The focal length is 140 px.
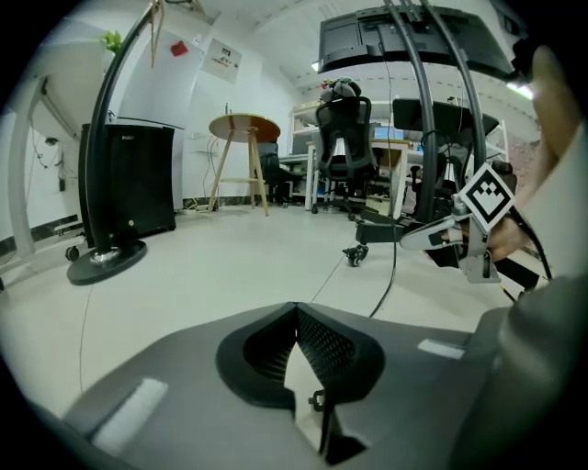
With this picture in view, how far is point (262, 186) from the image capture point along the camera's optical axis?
0.998 meters

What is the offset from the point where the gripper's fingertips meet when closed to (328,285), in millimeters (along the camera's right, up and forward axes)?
(68, -51, 164)

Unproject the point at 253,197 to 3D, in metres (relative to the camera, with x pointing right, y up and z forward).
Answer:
(-0.405, 0.403, 1.394)

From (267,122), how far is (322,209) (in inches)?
45.90

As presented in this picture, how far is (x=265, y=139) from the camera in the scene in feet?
3.687

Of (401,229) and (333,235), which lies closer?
(401,229)

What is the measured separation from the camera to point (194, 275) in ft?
0.880

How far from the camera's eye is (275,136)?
1061 millimetres

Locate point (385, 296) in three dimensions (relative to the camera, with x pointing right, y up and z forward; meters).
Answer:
(0.187, -0.120, 0.234)

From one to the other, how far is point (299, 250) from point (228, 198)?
1466 mm

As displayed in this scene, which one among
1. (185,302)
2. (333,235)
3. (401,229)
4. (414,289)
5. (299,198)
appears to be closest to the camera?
(185,302)

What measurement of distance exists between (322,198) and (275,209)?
4.698ft

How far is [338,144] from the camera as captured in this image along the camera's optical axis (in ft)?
3.262

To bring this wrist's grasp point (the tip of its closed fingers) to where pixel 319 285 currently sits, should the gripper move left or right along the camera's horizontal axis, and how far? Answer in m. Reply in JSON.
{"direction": "right", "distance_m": 0.049}

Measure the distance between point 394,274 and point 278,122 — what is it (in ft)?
9.241

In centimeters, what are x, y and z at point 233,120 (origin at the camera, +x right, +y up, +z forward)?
(-40.4, 80.7, 75.8)

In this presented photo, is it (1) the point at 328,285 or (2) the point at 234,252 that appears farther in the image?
(2) the point at 234,252

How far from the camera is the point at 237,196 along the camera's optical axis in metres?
1.681

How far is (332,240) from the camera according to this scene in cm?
57.7

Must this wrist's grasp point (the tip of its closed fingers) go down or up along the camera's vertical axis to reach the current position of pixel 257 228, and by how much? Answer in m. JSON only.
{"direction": "up", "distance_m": 0.094}

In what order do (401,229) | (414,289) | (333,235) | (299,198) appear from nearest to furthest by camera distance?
(414,289)
(401,229)
(333,235)
(299,198)

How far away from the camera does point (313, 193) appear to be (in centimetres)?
192.8

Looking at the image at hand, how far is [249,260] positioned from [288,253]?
0.120m

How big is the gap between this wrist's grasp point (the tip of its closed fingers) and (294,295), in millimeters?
147

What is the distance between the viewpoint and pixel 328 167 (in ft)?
3.550

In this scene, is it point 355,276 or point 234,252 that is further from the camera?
point 234,252

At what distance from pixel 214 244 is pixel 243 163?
1.571 m
